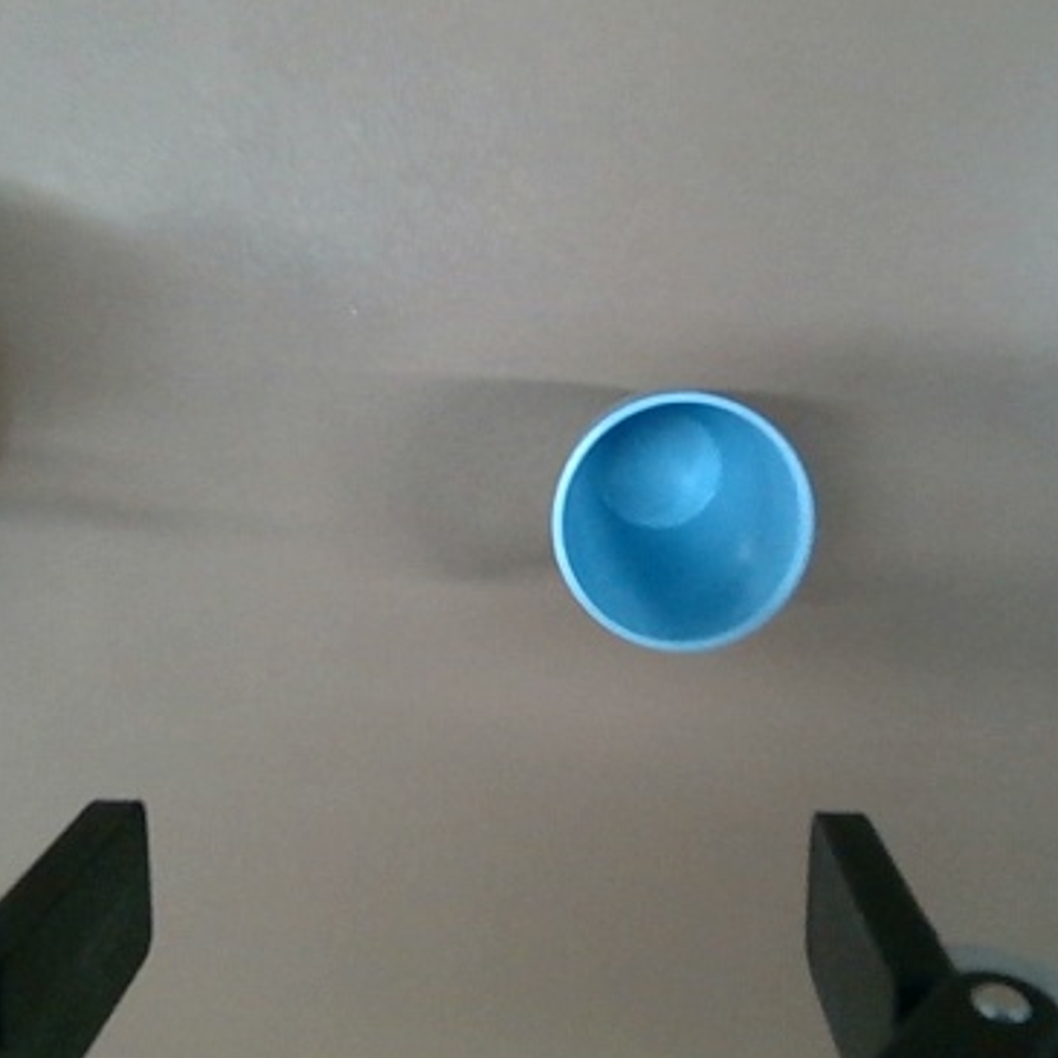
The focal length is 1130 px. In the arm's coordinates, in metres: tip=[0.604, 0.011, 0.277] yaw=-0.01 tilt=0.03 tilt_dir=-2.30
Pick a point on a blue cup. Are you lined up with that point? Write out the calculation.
Blue cup: at (682, 526)
Where the gripper would land: (539, 528)
Error right in the picture ≈ 0.056 m
Error up in the picture ≈ 0.001 m
Picture right, in the arm's axes = (cos(yaw), sin(yaw)) = (cos(-0.01), sin(-0.01)) = (1.000, -0.010)
Picture up, in the arm's axes = (-sin(yaw), cos(yaw)) = (0.010, 1.000)
Move = error right × picture right + error up × picture up = 0.056 × (1.000, -0.010) + 0.001 × (0.010, 1.000) = (0.056, 0.000) m
Target = tip + move = (0.604, 0.011) + (0.056, 0.000) = (0.660, 0.011) m
Length of the move = √(0.056² + 0.000²) = 0.056 m
Lined up (within 0.02 m)? 0.056 ≥ 0.02, so no
